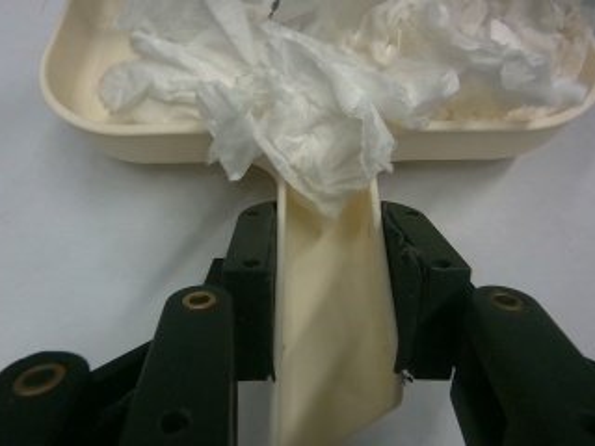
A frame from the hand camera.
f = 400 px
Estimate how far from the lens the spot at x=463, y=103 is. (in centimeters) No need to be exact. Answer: ~11cm.
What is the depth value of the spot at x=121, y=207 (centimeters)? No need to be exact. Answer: ~14cm.
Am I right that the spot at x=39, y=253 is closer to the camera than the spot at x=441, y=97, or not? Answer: Nope.
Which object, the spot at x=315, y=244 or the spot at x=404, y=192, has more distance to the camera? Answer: The spot at x=404, y=192.
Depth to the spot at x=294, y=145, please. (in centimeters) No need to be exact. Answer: ~9cm.
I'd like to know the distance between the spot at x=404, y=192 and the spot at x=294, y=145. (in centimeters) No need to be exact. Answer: ~6cm.
